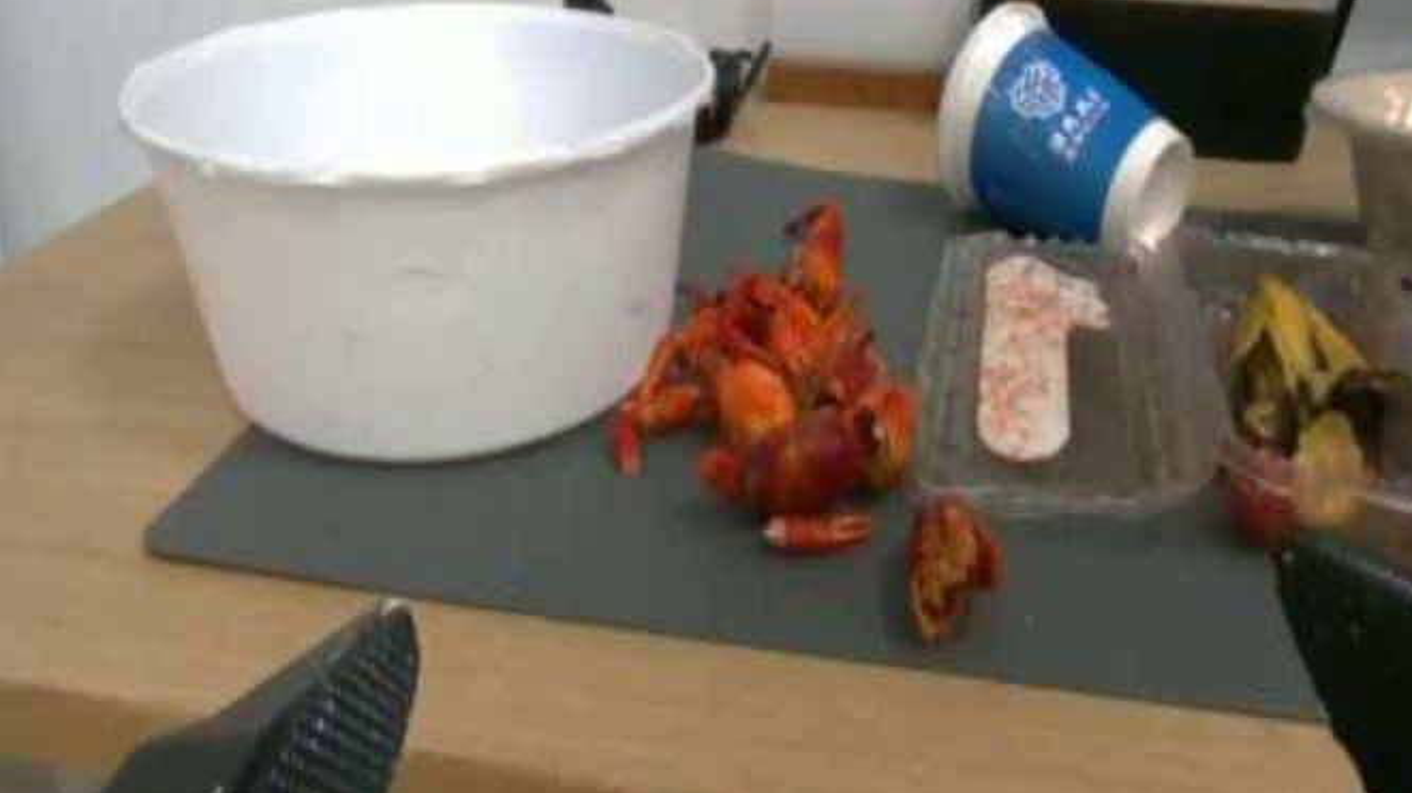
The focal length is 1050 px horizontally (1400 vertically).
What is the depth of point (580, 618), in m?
0.295
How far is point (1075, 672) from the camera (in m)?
0.285
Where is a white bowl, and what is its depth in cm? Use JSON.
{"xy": [418, 216], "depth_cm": 30.6}
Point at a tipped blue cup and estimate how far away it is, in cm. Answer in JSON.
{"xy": [1064, 133], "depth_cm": 49.6}
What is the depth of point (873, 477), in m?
0.340
